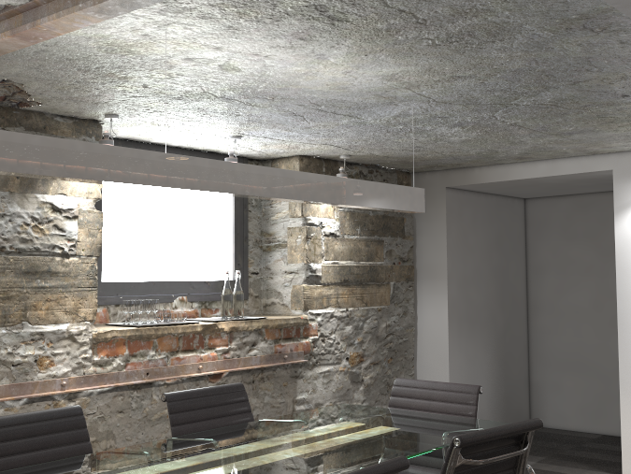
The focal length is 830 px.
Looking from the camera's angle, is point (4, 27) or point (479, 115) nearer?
point (4, 27)

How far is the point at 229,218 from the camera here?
555 cm

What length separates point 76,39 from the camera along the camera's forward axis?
9.22 feet

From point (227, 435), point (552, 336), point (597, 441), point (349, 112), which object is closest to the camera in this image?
point (227, 435)

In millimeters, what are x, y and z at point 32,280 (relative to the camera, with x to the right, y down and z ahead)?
(-1362, 211, 3975)

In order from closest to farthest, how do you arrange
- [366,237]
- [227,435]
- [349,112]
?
[227,435], [349,112], [366,237]

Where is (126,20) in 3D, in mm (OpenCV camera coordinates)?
(-596, -685, 2598)

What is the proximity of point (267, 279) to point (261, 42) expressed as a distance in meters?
3.01

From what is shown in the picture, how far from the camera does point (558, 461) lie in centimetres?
598

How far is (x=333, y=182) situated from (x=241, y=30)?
2.71 feet

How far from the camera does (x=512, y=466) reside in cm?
294

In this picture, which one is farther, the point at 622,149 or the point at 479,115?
the point at 622,149

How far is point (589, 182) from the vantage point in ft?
20.8

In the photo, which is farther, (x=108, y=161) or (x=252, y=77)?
(x=252, y=77)

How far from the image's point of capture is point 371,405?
601 cm

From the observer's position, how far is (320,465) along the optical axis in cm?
278

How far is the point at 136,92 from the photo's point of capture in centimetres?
363

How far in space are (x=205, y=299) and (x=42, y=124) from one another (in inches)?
67.4

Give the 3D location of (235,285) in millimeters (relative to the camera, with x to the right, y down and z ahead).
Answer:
(-498, 300, 5135)

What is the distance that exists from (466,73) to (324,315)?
2.65 meters

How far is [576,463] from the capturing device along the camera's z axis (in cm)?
591

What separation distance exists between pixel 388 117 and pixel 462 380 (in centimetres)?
293

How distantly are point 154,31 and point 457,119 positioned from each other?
205 centimetres
